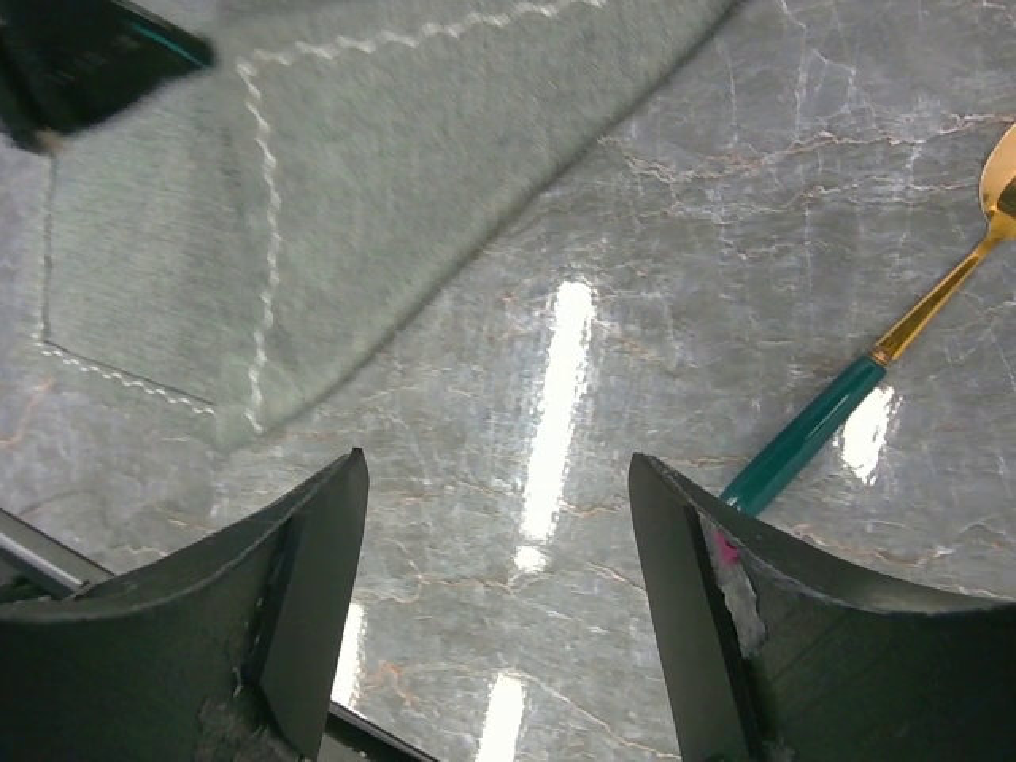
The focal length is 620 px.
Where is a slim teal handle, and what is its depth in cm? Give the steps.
Position in the image: (805, 435)
Opposite edges: (791, 422), (820, 450)
Span in pixels = √((820 − 791)² + (450 − 422)²) = 40 px
True span ≈ 1.4 cm
Distance = focal length × true span / span in pixels = 620 × 1.4 / 40 = 21.7 cm
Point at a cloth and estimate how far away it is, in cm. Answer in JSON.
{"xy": [234, 238], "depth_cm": 35.8}
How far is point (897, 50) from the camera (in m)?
0.212
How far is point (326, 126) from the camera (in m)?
0.320
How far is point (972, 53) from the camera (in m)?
0.204
